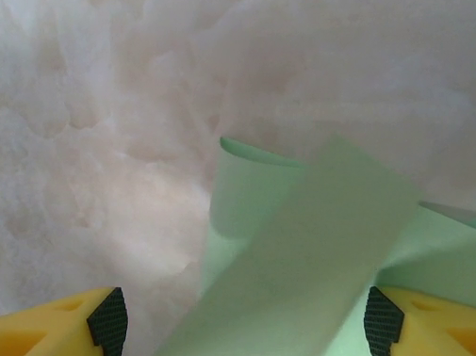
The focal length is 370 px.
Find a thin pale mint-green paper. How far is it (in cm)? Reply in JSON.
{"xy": [260, 328], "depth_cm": 11.5}
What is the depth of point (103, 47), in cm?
13.2
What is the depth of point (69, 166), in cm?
16.1
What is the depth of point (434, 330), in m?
0.068
